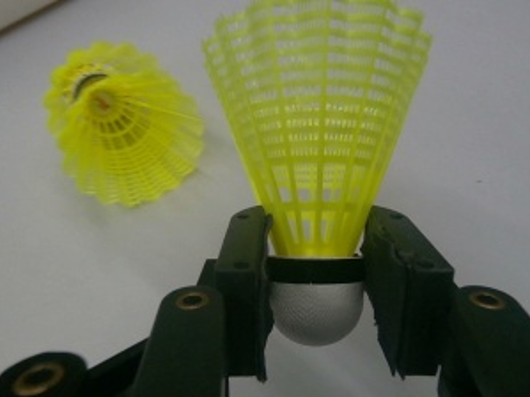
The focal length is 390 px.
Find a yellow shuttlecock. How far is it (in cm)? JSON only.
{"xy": [124, 124], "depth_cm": 20.7}
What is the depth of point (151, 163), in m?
0.20
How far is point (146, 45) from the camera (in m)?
0.27
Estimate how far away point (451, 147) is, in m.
0.20
